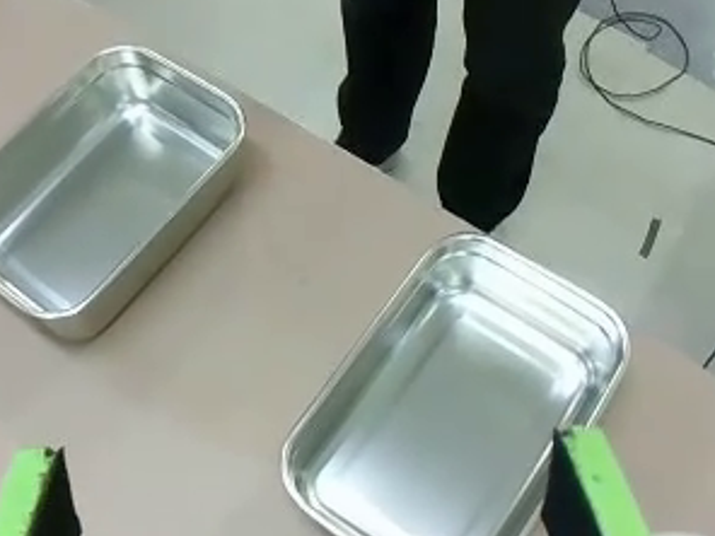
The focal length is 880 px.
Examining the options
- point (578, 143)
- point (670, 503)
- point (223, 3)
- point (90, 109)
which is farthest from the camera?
point (223, 3)

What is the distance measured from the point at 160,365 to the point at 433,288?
16.9cm

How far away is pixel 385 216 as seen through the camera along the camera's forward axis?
1.835 ft

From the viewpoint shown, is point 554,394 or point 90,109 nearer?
point 554,394

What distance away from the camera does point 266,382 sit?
505 mm

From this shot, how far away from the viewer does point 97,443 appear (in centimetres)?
48.4

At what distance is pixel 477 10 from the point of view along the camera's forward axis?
1073 mm

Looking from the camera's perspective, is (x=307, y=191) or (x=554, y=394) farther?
(x=307, y=191)

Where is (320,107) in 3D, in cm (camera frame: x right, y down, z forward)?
(-7.3, -32.2, 173.3)

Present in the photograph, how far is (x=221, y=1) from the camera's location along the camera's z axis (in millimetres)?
1875

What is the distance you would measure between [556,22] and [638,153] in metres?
0.675

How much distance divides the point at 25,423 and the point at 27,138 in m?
0.183

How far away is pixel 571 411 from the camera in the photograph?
1.630 ft

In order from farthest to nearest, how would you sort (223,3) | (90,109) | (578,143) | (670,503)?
(223,3), (578,143), (90,109), (670,503)

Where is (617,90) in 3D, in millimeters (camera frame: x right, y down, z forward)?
(547, -362, 1741)

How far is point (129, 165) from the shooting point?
57.4cm

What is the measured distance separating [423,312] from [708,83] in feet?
4.908

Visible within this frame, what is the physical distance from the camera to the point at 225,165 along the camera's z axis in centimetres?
52.4

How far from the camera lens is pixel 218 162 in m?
0.517

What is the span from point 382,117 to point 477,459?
3.526ft

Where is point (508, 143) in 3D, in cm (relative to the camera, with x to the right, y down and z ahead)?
(23.2, -18.7, 131.0)

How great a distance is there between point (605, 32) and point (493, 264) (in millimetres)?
1490
